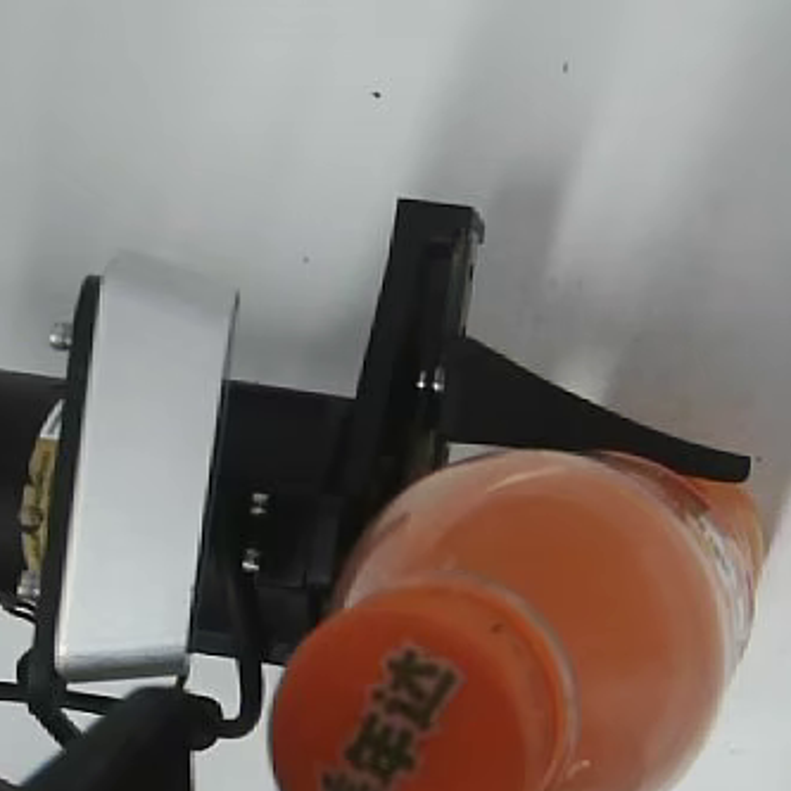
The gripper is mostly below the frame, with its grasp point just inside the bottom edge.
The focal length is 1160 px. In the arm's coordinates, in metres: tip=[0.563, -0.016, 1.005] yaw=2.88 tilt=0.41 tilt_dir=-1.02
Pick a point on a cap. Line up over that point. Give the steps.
Cap: pixel (424, 730)
Spot straight below the gripper: (500, 770)
Error right in the image ≈ -0.007 m
Error up in the image ≈ 0.004 m
Image right, in the arm's axes = (cos(yaw), sin(yaw)) = (cos(2.88), sin(2.88)) = (-0.966, 0.259)
Image up, in the arm's axes = (-sin(yaw), cos(yaw)) = (-0.259, -0.966)
Move = error right · image right + error up · image up = -0.007 · (-0.966, 0.259) + 0.004 · (-0.259, -0.966) = (0.006, -0.006) m
Goal = tip + move = (0.563, -0.016) + (0.006, -0.006) = (0.569, -0.022) m
Length of the move = √(0.006² + (-0.006)²) = 0.008 m
Lined up to begin with (within 0.02 m)? 0.008 < 0.02, so yes
